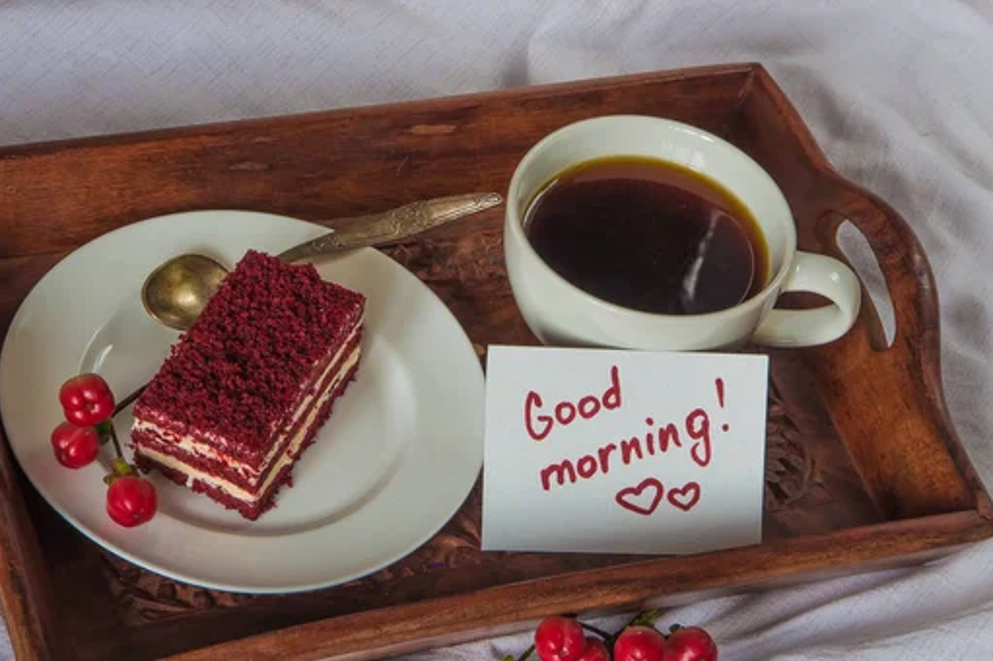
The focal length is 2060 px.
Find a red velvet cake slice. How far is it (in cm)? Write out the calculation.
Position in the image: (251, 383)
Opposite edges: (181, 483), (321, 278)
Size in pixels = √((321 - 181)² + (483 - 278)²) = 248 px
Real size ≈ 9.1 cm
Distance from the camera = focal length · real size / size in pixels = 2060 · 9.1 / 248 = 75.6 cm
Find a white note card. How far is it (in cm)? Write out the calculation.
Position in the image: (622, 450)
Opposite edges: (484, 452), (764, 448)
Size in pixels = √((764 - 484)² + (452 - 448)²) = 280 px
Real size ≈ 10.3 cm
Distance from the camera = focal length · real size / size in pixels = 2060 · 10.3 / 280 = 75.8 cm
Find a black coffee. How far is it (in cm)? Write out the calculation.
Position in the image: (648, 236)
Opposite edges: (529, 207), (766, 265)
Size in pixels = √((766 - 529)² + (265 - 207)²) = 244 px
Real size ≈ 9.3 cm
Distance from the camera = focal length · real size / size in pixels = 2060 · 9.3 / 244 = 78.5 cm
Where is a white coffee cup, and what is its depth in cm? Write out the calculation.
Position in the image: (671, 331)
Opposite edges: (508, 207), (857, 300)
Size in pixels = √((857 - 508)² + (300 - 207)²) = 361 px
Real size ≈ 13.5 cm
Distance from the camera = focal length · real size / size in pixels = 2060 · 13.5 / 361 = 77.0 cm
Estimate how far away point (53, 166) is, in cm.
79.7
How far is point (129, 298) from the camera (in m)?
0.802
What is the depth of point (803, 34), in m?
0.963
